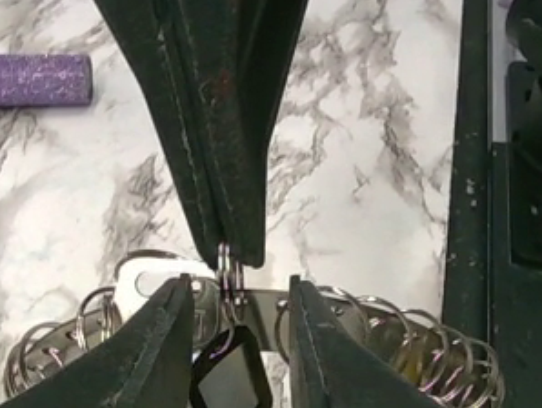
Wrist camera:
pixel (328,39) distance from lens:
60 centimeters
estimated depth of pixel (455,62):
57 centimeters
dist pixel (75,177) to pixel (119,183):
3 centimeters
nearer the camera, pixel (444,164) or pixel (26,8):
Pixel (444,164)
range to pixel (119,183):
49 centimeters
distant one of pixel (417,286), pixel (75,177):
Pixel (75,177)
